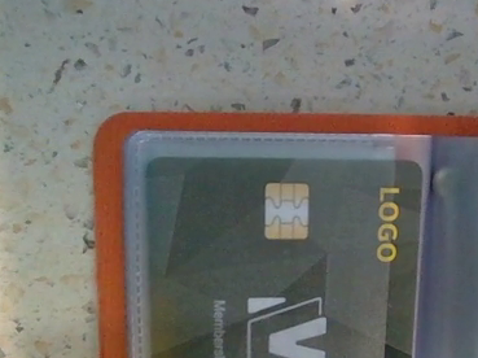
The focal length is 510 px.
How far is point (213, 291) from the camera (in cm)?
10.4
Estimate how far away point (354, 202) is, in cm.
10.5
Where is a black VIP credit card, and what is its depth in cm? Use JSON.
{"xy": [284, 260], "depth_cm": 10.4}
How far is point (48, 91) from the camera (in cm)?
10.1
